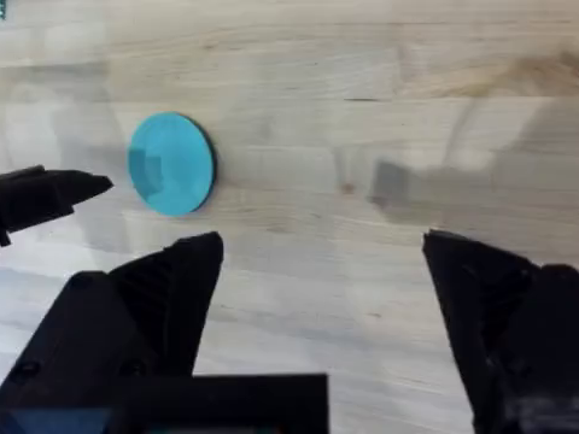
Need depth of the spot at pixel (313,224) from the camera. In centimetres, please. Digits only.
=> 45.1
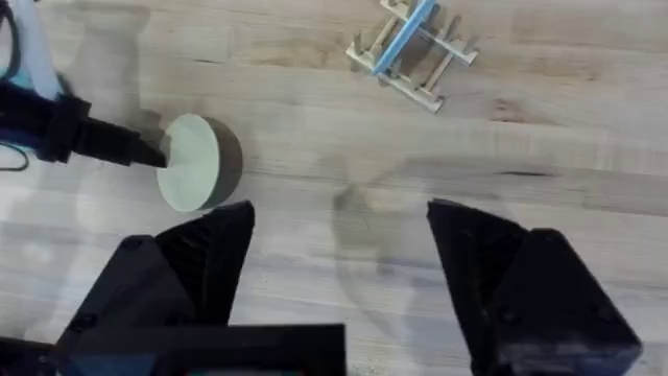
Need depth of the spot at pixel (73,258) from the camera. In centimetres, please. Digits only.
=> 48.9
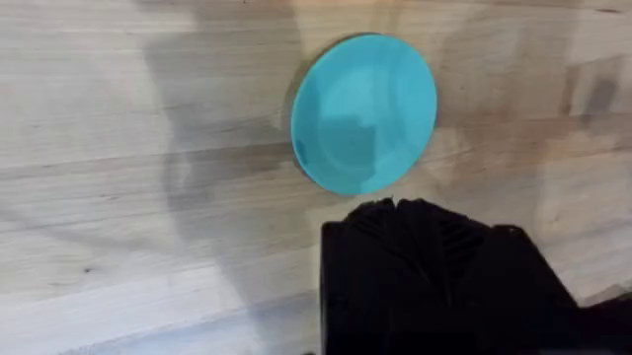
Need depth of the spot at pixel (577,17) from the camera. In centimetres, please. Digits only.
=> 29.8
